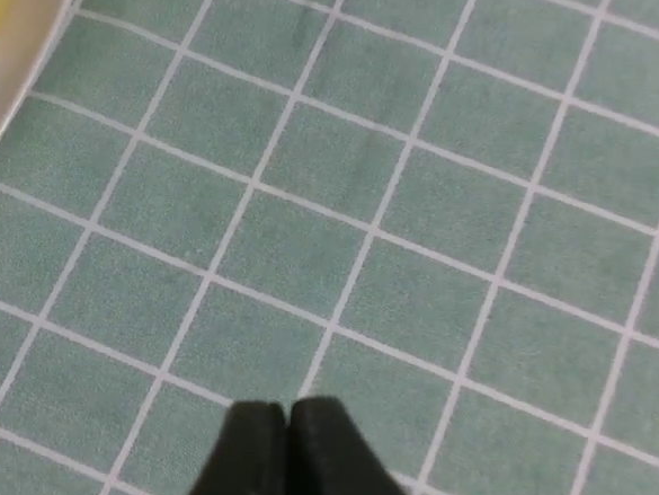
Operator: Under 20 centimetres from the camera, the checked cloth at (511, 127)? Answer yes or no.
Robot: no
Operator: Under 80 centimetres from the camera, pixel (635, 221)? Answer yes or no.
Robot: yes
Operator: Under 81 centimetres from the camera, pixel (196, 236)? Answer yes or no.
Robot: yes
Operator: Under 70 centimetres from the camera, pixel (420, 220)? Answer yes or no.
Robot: yes
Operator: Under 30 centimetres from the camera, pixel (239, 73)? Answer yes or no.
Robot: no
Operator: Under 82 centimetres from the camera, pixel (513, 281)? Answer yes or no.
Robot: yes
